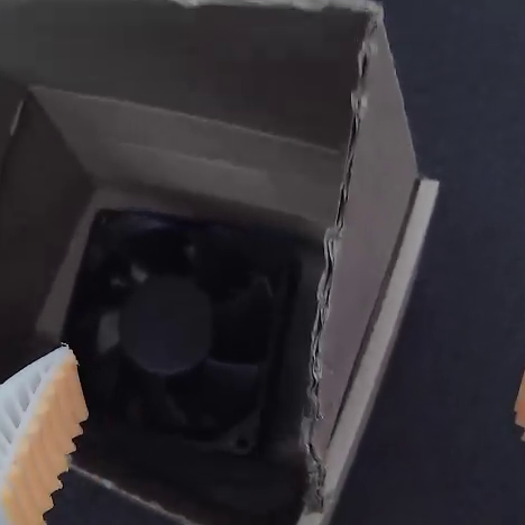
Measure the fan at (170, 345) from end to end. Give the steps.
Physical size ≈ 9.5 cm
Edge pixels: (149, 428), (202, 223)
Size in the image = √((202 - 149)² + (428 - 223)²) = 212 px
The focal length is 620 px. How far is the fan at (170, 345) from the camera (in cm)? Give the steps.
Distance from the camera = focal length · physical size / size in the image = 620 · 9.5 / 212 = 27.8 cm
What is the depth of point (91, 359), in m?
0.263
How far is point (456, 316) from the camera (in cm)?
27.4
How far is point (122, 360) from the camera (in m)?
0.262
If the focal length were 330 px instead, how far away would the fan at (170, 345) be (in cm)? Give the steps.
Distance from the camera = focal length · physical size / size in the image = 330 · 9.5 / 212 = 14.8 cm
